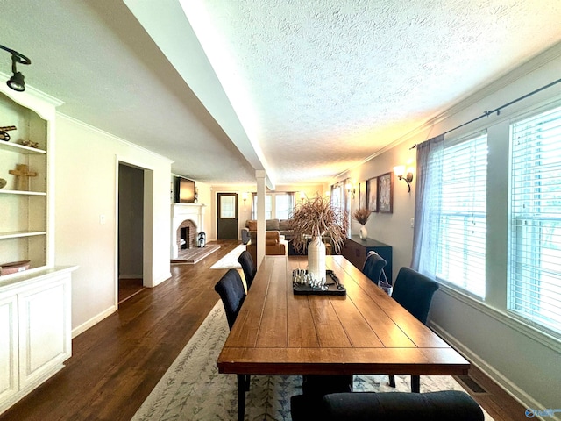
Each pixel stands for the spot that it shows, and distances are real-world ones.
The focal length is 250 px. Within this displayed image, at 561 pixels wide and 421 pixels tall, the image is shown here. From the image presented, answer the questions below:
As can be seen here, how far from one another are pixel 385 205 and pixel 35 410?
182 inches

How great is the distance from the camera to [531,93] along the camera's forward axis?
5.69 ft

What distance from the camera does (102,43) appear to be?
1462 millimetres

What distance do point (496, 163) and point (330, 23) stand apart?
1819 millimetres

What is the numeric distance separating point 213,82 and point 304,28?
68cm

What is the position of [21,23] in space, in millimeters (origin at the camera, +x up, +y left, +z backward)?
(996, 1379, -1323)

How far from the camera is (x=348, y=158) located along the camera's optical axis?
523 cm

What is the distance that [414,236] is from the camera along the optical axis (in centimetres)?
305

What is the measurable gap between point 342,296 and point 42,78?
2777 millimetres

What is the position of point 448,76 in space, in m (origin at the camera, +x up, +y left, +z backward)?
(1.05, -1.32, -1.96)

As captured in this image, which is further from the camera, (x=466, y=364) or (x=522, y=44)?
(x=522, y=44)

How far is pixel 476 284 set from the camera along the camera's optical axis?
7.66 ft

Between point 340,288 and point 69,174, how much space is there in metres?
3.09

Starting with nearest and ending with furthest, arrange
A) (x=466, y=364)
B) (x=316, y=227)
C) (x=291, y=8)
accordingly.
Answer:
(x=466, y=364)
(x=291, y=8)
(x=316, y=227)

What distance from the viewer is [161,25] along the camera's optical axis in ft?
3.79

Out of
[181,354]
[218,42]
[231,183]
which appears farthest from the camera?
[231,183]

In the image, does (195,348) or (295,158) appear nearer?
(195,348)

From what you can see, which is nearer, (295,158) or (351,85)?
(351,85)

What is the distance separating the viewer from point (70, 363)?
2.30m

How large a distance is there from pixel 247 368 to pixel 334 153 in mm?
4185

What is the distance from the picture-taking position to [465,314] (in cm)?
242

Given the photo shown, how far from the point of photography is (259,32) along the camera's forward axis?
143 cm

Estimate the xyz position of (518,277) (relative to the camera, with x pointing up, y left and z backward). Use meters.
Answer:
(-0.52, -1.83, -1.92)
